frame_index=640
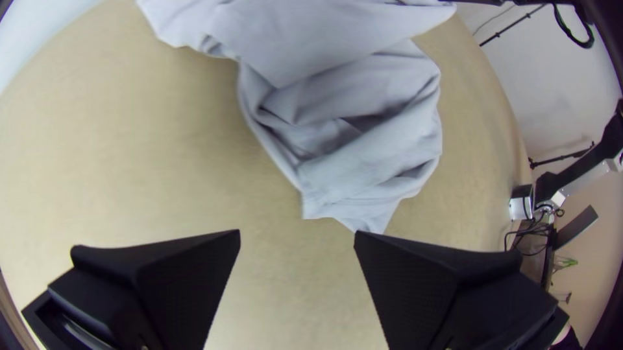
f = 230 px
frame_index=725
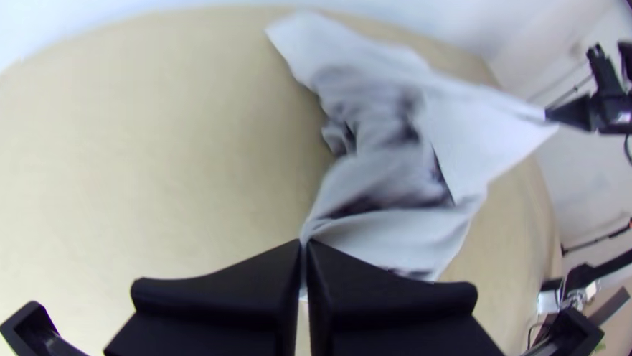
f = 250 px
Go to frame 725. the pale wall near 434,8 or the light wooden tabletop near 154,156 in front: the light wooden tabletop
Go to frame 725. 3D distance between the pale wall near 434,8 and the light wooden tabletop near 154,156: 62.3 cm
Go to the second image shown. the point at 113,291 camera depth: 13.0 cm
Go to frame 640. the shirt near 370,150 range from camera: 20.2 cm
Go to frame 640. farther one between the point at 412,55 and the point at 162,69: the point at 412,55
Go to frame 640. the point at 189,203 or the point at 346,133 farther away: the point at 346,133
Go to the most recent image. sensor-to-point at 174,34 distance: 23.6 cm
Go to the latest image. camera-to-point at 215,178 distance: 19.7 cm
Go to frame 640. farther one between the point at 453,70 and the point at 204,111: the point at 453,70
